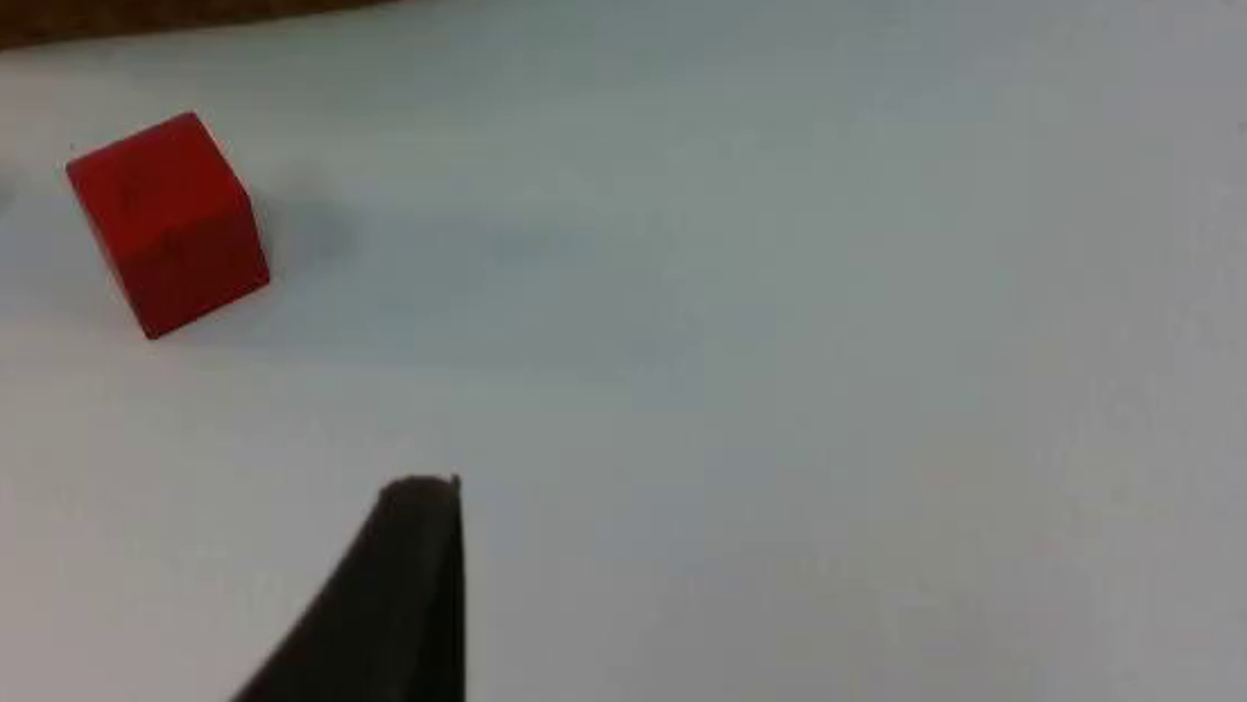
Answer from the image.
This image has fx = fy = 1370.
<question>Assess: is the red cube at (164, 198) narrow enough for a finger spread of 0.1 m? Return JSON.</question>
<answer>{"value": true}</answer>
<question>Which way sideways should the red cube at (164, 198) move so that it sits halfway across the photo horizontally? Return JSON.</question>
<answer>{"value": "right"}</answer>
